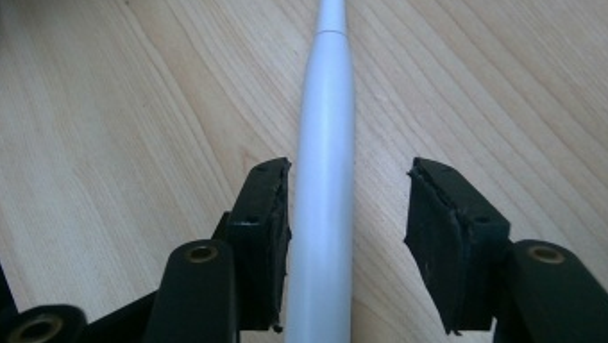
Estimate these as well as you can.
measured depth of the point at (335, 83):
7 inches
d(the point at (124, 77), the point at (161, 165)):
2 inches
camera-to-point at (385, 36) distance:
7 inches
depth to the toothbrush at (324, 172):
6 inches
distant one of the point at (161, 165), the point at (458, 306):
the point at (161, 165)
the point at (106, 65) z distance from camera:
8 inches
